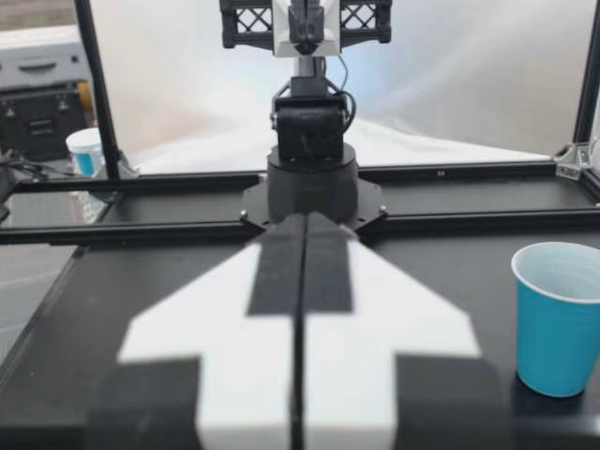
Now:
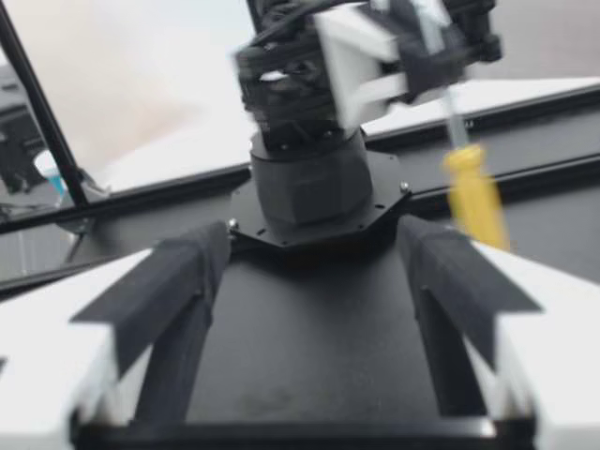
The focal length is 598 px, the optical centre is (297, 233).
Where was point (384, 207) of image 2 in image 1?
[364, 221]
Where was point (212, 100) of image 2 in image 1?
[238, 115]
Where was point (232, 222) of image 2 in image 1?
[242, 212]
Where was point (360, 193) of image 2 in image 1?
[347, 207]
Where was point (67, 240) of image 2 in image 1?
[98, 206]
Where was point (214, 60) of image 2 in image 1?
[246, 83]
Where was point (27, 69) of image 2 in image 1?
[97, 62]
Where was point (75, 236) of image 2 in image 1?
[105, 204]
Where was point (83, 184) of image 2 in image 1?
[119, 163]
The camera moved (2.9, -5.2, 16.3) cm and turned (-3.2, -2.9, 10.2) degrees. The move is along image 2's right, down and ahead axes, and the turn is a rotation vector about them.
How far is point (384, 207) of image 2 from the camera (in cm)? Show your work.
Match in image 1: (364, 221)
Lens distortion: small
With the camera's turn undone = (364, 221) rotated by (3.2, 2.9, -10.2) degrees = (389, 173)
Disparity in y = 173 - 207 = -34 px
Pixels from centre = 173 - 233 = -60 px
Depth = (focal length * move down - pixels from centre * move ahead) / disparity = (598 * (-5.2) - (-60) * 16.3) / (-34) = (-3109.6 - (-978)) / (-34) = -2131.6 / (-34) = 62.7 cm
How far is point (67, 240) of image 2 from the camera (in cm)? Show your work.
Match in image 1: (98, 206)
Lens distortion: small
With the camera's turn undone = (98, 206) rotated by (3.2, 2.9, -10.2) degrees = (126, 206)
Disparity in x = 126 - 67 = 59 px
Pixels from centre = 126 - 297 = -171 px
Depth = (focal length * move right - pixels from centre * move ahead) / disparity = (598 * 2.9 - (-171) * 16.3) / 59 = (1734.2 - (-2787.3)) / 59 = 4521.5 / 59 = 76.6 cm
